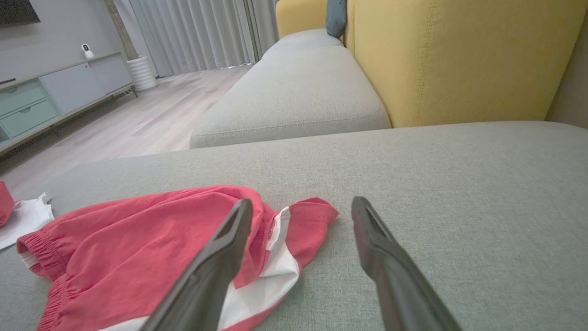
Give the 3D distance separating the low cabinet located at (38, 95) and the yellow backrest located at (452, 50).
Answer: About 271.2 centimetres, straight-line.
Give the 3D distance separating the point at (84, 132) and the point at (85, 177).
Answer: About 214.7 centimetres, straight-line.
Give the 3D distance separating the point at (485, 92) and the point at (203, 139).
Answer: About 66.3 centimetres, straight-line.
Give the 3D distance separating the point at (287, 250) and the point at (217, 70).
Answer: About 388.5 centimetres, straight-line.
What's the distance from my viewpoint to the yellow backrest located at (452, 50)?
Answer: It's 46.6 centimetres away.
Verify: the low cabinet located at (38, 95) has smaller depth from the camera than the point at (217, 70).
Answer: yes
